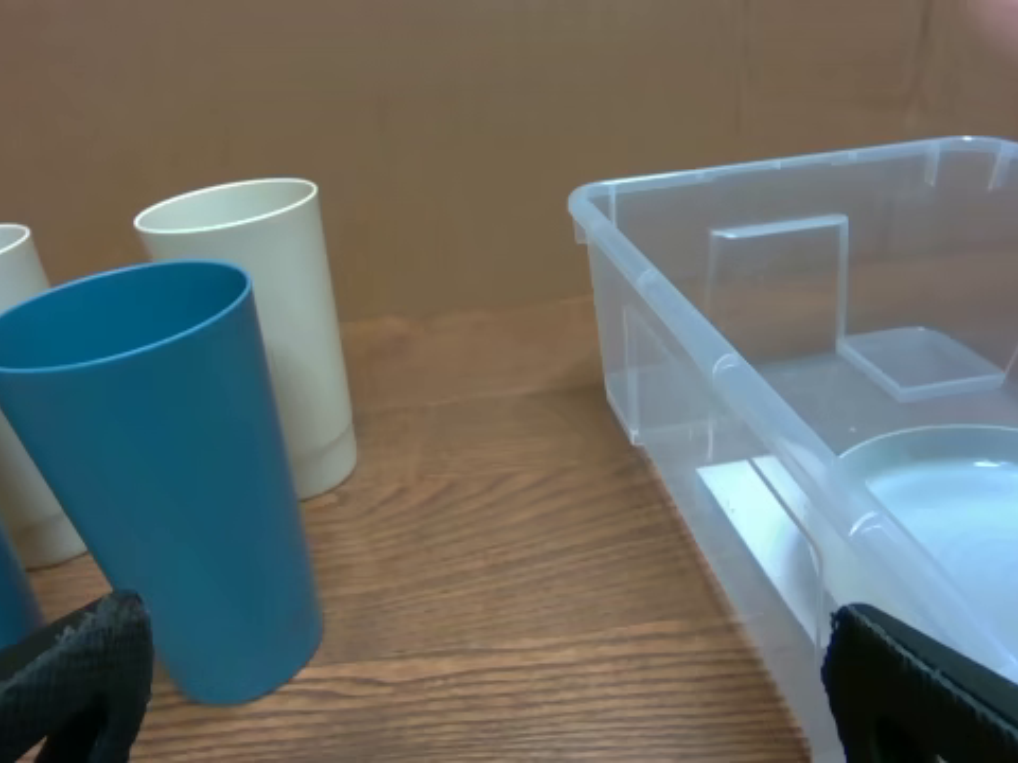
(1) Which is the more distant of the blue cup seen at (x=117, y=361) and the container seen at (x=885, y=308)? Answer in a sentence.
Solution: It would be the container.
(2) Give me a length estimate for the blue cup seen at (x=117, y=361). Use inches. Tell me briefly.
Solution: 7.0 inches.
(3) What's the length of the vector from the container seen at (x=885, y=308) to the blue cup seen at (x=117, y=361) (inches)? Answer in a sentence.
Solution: I'd say 18.4 inches.
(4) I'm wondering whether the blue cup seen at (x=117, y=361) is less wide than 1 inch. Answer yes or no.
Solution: No
